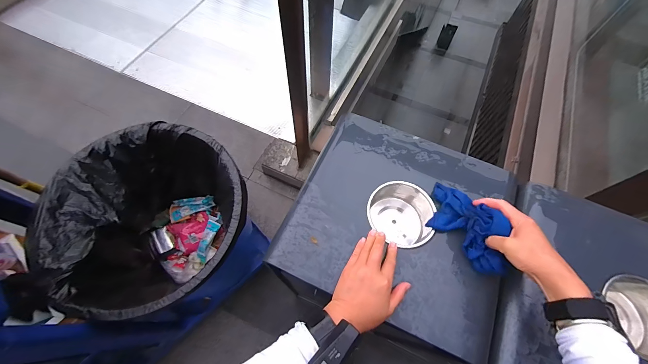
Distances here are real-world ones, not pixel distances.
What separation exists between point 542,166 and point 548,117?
14.18 inches

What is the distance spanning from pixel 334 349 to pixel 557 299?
0.920 ft

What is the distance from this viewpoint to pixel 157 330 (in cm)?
97.2

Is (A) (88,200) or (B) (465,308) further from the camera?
(A) (88,200)

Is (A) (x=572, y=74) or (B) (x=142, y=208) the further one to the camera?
(A) (x=572, y=74)

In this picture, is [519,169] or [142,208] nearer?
[142,208]

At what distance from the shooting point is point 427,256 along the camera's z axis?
47.0 cm

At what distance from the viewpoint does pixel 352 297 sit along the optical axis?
0.407 m

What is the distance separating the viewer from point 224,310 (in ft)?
4.044

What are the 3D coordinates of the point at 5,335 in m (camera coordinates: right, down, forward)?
(-0.496, 0.238, 0.426)

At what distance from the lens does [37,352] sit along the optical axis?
534 millimetres

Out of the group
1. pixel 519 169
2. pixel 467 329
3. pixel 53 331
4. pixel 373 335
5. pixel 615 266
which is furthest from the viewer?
pixel 519 169

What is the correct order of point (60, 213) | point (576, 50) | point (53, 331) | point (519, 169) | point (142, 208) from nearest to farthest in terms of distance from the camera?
point (53, 331) → point (60, 213) → point (142, 208) → point (519, 169) → point (576, 50)

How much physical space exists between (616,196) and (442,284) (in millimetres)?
780

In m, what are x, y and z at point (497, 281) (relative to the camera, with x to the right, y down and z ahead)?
(0.296, 0.170, 0.466)

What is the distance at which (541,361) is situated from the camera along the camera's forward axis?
0.416 metres

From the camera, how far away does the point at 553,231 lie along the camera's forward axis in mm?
502

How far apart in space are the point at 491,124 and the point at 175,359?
2765mm

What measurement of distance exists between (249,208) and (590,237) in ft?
4.247

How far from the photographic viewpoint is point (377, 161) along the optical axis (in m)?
0.545

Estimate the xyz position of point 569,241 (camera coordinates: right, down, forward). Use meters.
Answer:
(0.444, 0.108, 0.495)

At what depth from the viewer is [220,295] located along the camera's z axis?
3.738ft

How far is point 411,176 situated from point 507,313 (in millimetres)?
275
